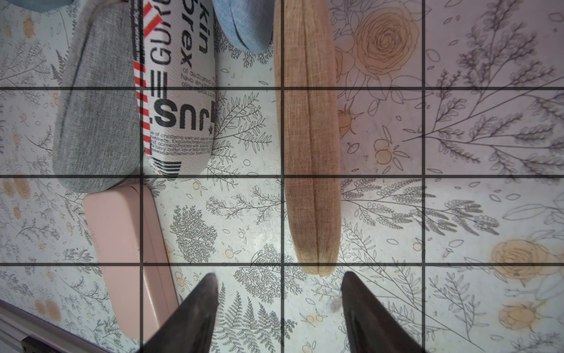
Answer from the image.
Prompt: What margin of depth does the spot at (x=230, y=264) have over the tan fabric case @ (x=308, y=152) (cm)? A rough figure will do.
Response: around 10 centimeters

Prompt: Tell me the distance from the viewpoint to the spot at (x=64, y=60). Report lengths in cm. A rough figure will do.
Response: around 19 centimeters

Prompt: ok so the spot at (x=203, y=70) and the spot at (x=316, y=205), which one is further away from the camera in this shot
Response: the spot at (x=203, y=70)

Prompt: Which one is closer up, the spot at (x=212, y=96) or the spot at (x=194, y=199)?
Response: the spot at (x=212, y=96)

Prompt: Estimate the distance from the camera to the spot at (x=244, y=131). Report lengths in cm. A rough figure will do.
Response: around 17 centimeters

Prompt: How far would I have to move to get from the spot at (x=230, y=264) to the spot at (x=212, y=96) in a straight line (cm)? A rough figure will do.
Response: around 14 centimeters

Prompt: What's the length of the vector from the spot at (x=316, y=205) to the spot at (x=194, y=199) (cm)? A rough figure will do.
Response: around 13 centimeters

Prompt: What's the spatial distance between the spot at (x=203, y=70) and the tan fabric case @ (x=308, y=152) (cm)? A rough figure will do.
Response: around 10 centimeters

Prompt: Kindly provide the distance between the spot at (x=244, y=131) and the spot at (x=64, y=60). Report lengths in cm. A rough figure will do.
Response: around 19 centimeters

